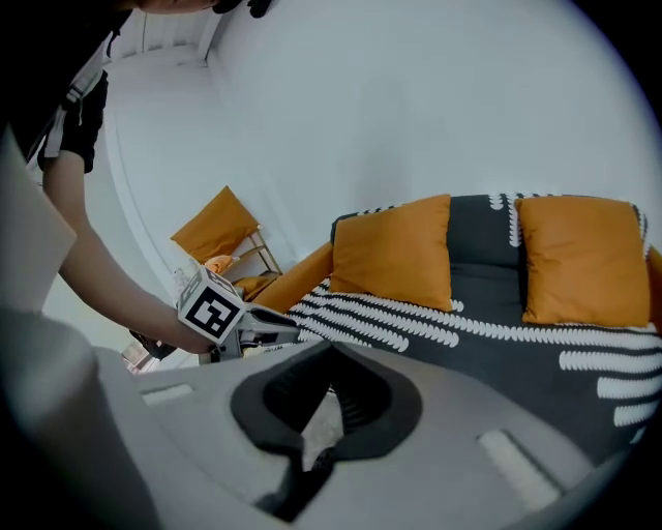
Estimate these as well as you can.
depth reading for point x=400, y=147:
53cm
point x=230, y=160 depth:
88cm
point x=272, y=264 distance from viewpoint:
107cm
point x=449, y=339 depth (from camera):
33cm
point x=470, y=253 range from camera:
47cm
lens-to-point x=396, y=188 distance:
64cm
true distance point x=230, y=160 to point x=449, y=339:
152cm
